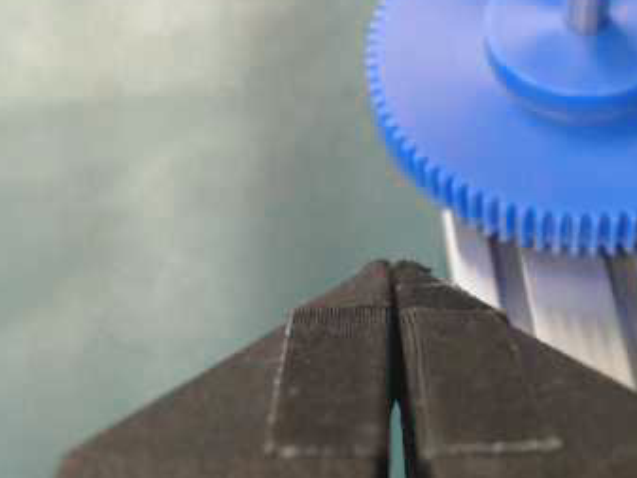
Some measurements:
<question>Need the farther of the point at column 439, row 165 and the point at column 10, row 161 from the camera.</question>
<answer>The point at column 10, row 161, I'd say.</answer>
<question>Is the separation between the point at column 484, row 388 and the camera under 50 millimeters? (Y/N)</question>
<answer>N</answer>
<question>Of the point at column 360, row 59 and the point at column 50, row 414, which sits deeper in the scene?</question>
<answer>The more distant is the point at column 360, row 59.</answer>
<question>Depth reading at the point at column 16, row 55 (millimeters)?</question>
<answer>Estimated at 435 millimeters.</answer>
<question>What depth does the camera see the point at column 50, row 248 at (millimeters)?</question>
<answer>It's about 384 millimeters away.</answer>
<question>Taking depth into account, what's the distance between the point at column 16, row 55 and the point at column 10, row 161 (millimeters)?</question>
<answer>Estimated: 48 millimeters.</answer>
